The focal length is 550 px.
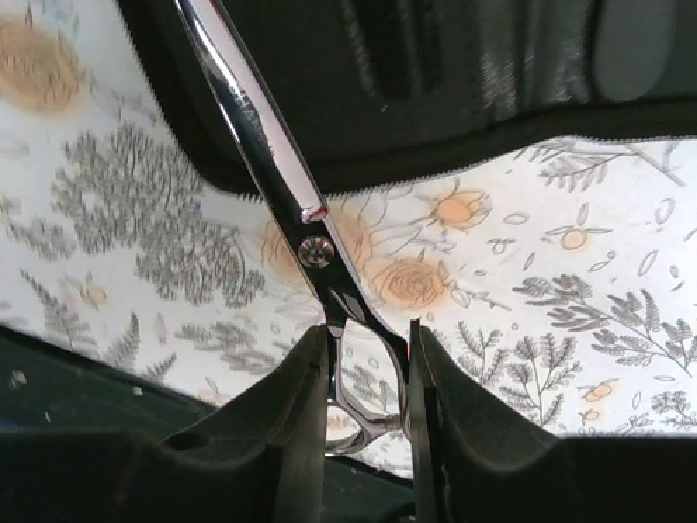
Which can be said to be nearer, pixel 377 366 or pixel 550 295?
pixel 550 295

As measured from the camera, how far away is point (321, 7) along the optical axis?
0.485 feet

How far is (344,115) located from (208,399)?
0.531 feet

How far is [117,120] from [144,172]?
0.019 m

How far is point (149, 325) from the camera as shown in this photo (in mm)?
234

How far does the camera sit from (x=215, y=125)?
16.7cm

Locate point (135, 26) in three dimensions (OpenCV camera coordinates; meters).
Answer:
(-0.056, -0.062, 0.148)

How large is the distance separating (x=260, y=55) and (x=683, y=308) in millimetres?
199

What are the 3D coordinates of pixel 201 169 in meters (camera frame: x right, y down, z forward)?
(-0.045, -0.029, 0.174)

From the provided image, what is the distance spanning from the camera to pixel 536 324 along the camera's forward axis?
23.4cm

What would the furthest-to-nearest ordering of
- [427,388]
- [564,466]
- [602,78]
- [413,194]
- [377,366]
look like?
[377,366], [413,194], [602,78], [427,388], [564,466]

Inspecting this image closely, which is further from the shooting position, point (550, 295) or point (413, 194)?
point (550, 295)

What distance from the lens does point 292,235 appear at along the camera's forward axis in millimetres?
122

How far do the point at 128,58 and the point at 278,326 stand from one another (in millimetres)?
117

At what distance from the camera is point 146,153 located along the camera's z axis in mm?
184

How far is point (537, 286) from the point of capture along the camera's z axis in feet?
0.723

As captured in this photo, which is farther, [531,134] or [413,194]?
[413,194]

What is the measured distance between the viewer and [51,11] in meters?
0.157

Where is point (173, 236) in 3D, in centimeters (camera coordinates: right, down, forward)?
(-6.4, -0.9, 20.5)

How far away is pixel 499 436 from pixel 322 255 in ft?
0.207

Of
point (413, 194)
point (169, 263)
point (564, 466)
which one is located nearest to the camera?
point (564, 466)

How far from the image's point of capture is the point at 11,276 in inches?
8.58
